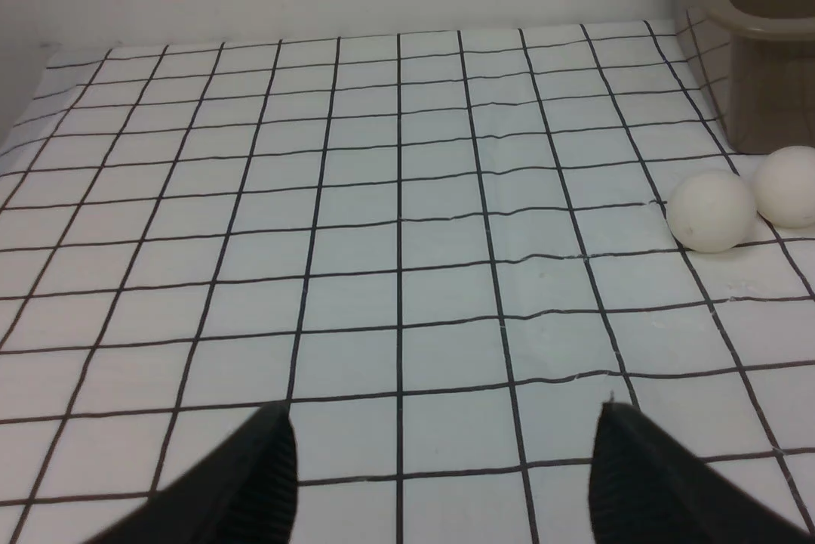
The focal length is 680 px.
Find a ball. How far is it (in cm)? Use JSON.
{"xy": [709, 202], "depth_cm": 31.5}
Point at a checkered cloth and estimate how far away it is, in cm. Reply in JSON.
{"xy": [236, 242], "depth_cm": 34.6}
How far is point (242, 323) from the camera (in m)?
0.30
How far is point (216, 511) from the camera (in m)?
0.08
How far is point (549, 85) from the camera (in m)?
0.45
